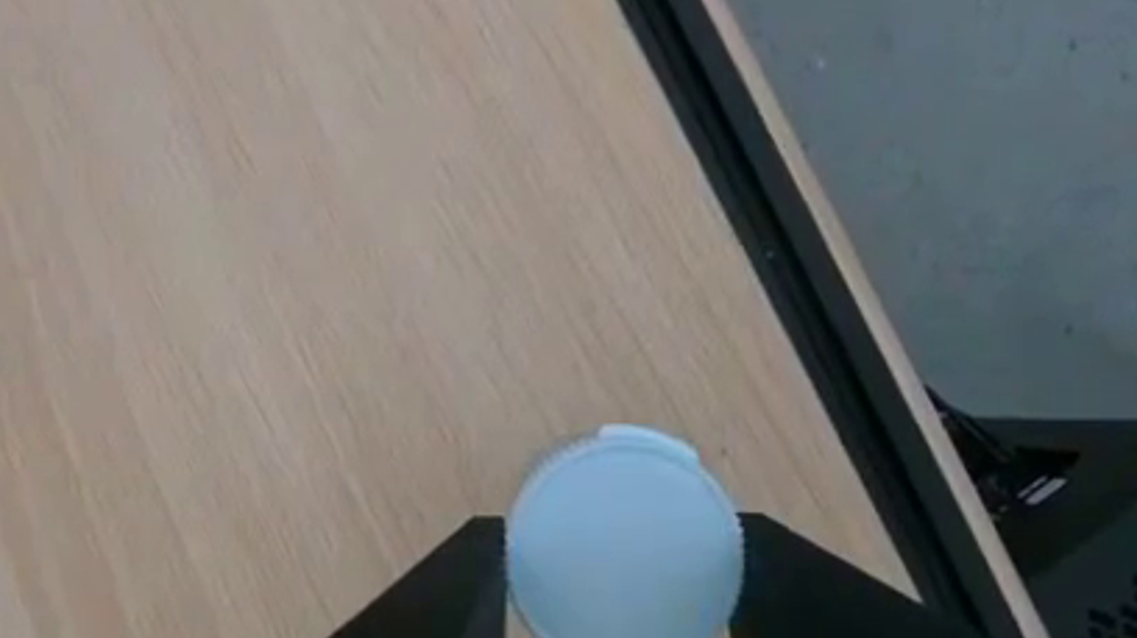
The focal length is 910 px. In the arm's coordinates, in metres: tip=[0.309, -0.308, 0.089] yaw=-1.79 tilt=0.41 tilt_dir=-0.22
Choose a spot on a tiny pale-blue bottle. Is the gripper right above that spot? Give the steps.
Tiny pale-blue bottle: pixel (625, 580)
Spot straight below the gripper: (613, 551)
Error right in the image ~ -0.001 m
Error up in the image ~ -0.001 m
Image right, in the arm's axes = (cos(yaw), sin(yaw)) = (cos(-1.79), sin(-1.79)) = (-0.217, -0.976)
Image up, in the arm's axes = (-sin(yaw), cos(yaw)) = (0.976, -0.217)
Move = error right * image right + error up * image up = -0.001 * (-0.217, -0.976) + (-0.001) * (0.976, -0.217) = (-0.001, 0.001) m
Target = tip + move = (0.309, -0.308) + (-0.001, 0.001) = (0.308, -0.307) m
Distance to move = sqrt((-0.001)**2 + 0.001**2) = 0.001 m
Lined up (within 0.02 m)? 0.001 < 0.02, so yes
